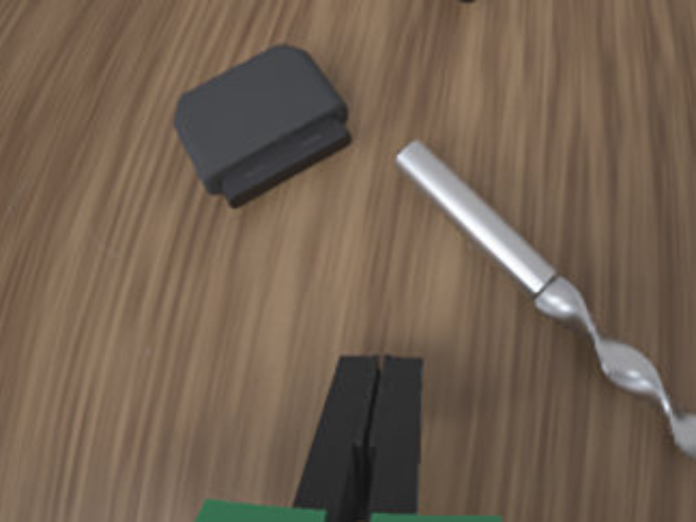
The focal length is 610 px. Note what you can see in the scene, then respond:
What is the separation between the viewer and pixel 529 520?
0.395ft

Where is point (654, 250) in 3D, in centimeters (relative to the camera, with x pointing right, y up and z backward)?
(7.7, 0.2, -13.9)

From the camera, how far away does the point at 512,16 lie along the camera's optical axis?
0.554ft

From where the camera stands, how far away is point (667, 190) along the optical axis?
0.474 feet

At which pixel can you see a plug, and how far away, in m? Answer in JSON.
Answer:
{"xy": [261, 123], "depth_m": 0.148}

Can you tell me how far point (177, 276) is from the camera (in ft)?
0.49

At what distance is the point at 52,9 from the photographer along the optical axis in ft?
0.62

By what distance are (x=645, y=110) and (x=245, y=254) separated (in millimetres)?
116

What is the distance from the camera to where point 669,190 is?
144 mm

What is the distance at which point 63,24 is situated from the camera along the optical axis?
0.607 feet

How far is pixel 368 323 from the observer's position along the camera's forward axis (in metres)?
0.14

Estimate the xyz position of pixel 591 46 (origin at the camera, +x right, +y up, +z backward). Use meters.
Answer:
(0.072, 0.064, -0.163)
